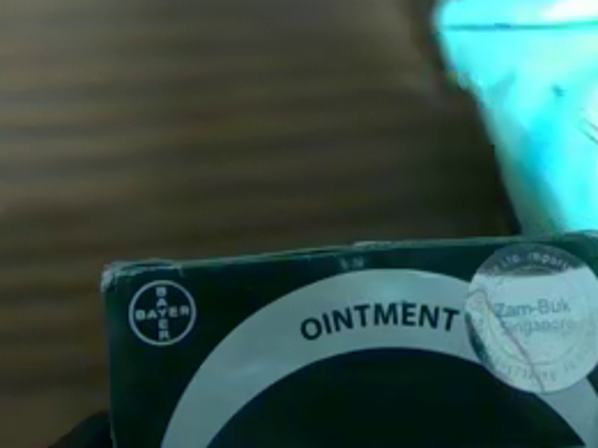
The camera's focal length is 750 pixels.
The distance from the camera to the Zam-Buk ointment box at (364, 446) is 0.077 m.
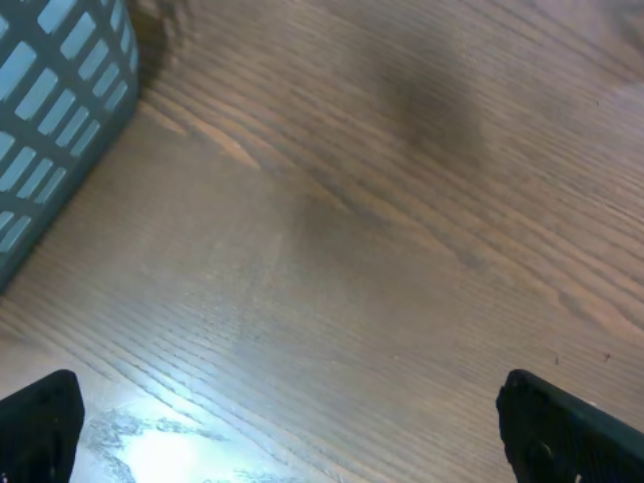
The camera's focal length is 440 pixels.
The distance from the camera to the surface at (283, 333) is 0.312 m.
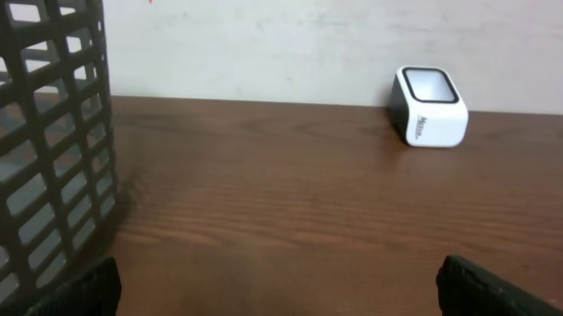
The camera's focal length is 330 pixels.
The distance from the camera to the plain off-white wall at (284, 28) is 0.554 m.
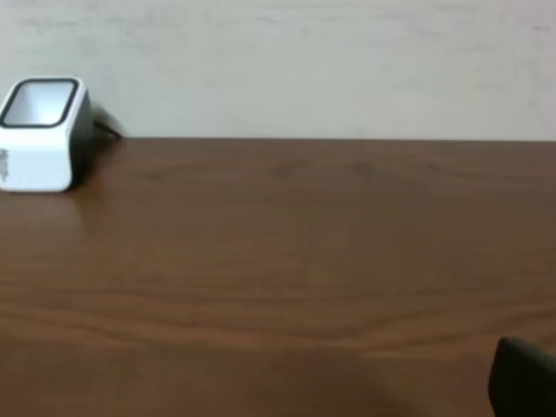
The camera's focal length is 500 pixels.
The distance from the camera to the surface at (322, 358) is 0.319 m.
